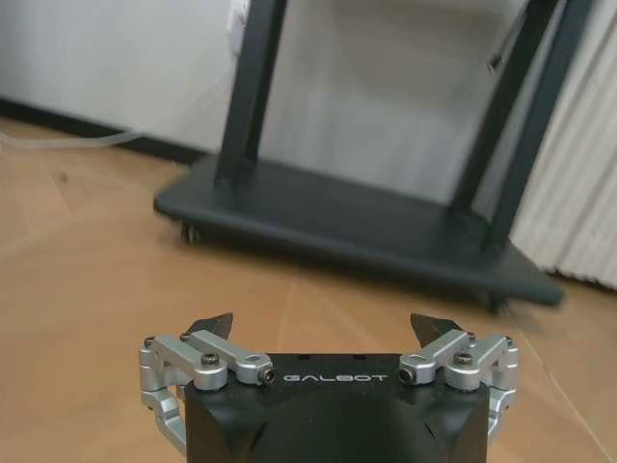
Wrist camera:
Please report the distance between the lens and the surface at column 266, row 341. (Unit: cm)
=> ~47.9 centimeters.
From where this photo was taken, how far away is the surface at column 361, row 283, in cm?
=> ~67.7 centimeters.
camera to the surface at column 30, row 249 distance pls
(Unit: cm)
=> ~53.6 centimeters.
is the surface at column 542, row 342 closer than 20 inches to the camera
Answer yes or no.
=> No.
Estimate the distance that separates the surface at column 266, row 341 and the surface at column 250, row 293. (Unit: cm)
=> ~10.5 centimeters.
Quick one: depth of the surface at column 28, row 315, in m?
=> ~0.425 meters.
